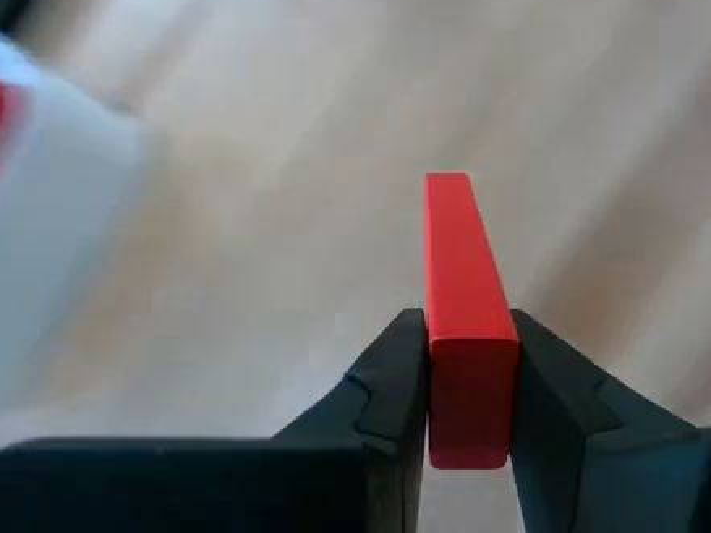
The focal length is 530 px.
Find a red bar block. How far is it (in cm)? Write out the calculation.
Location: (465, 307)
Endpoints: (425, 322), (512, 319)
Size in pixels = √((512 - 425)² + (322 - 319)²) = 87 px
Actual size ≈ 1.5 cm
Depth = focal length × actual size / size in pixels = 530 × 1.5 / 87 = 9.1 cm
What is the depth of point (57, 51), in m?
0.29
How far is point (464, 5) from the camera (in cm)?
24.8
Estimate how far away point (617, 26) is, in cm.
23.3
